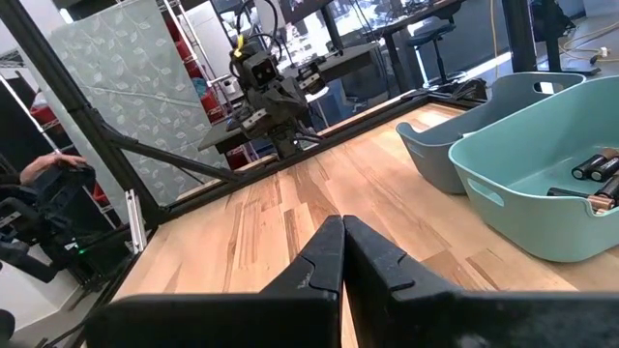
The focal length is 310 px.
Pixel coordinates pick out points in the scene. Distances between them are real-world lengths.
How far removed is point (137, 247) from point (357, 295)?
0.708 meters

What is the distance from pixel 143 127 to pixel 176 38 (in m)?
0.657

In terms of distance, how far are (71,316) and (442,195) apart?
2.930 meters

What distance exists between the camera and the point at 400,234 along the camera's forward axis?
0.371 metres

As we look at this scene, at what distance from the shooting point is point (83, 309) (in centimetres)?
231.3

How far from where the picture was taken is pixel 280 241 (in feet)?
1.532

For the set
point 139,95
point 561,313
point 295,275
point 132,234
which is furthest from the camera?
point 139,95

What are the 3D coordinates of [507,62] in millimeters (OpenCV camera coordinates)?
(2027, -1179, 3275)

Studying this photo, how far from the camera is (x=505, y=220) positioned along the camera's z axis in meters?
0.279

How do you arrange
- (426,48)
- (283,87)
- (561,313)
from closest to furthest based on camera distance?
(561,313)
(283,87)
(426,48)

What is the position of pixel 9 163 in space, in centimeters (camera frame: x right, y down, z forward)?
(-220.1, -7.1, 222.3)

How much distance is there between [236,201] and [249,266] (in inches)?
10.82

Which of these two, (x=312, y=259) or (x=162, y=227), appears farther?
(x=162, y=227)

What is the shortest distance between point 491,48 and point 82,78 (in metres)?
3.744

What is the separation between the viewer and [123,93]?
2097 millimetres

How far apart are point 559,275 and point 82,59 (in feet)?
8.466

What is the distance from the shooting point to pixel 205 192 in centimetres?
79.7

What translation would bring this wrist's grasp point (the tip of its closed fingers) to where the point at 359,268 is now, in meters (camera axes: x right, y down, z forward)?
(0.000, 0.005, -0.031)

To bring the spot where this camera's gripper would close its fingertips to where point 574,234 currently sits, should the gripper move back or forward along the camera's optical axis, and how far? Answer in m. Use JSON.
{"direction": "forward", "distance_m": 0.122}

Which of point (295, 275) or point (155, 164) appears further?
point (155, 164)

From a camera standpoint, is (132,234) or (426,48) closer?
(132,234)

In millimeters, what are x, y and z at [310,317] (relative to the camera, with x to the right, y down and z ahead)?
(-1, 16, 35)

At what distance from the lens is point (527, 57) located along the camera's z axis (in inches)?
83.12

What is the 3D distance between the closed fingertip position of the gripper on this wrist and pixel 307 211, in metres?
0.412

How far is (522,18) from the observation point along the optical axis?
6.578ft

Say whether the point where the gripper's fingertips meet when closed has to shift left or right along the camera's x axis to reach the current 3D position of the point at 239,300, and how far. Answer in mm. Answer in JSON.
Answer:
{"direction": "left", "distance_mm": 19}

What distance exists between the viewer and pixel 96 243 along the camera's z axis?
77.7 cm
